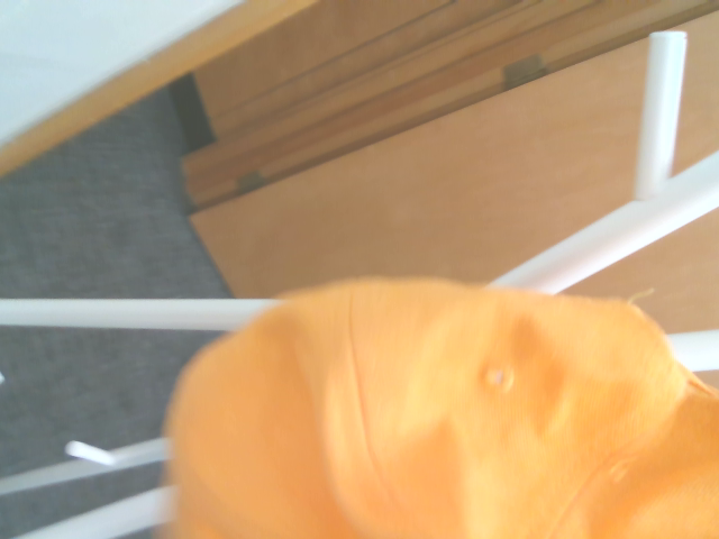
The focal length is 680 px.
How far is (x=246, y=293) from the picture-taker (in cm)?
223.9

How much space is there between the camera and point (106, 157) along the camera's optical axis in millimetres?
1928

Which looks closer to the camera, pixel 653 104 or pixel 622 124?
pixel 653 104

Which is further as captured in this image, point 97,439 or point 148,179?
point 148,179

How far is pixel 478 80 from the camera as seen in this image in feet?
5.570

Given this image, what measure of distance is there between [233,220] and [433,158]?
69.2 cm

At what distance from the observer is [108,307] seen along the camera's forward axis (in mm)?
459

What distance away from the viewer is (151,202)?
2.042 m

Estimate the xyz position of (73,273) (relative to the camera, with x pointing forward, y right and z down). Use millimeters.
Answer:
(1752, -733, 26)

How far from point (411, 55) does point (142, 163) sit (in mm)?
863

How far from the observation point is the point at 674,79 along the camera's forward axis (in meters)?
0.265

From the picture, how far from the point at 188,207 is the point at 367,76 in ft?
2.397

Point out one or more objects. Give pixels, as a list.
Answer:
- cap (449, 427)

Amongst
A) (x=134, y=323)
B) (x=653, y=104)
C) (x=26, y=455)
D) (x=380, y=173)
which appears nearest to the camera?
(x=653, y=104)

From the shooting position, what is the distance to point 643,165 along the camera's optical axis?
274 millimetres

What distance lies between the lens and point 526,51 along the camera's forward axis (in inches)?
64.21

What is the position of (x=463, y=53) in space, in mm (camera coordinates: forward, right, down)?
(1710, 256, -525)

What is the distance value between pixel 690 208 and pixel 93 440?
5.552ft
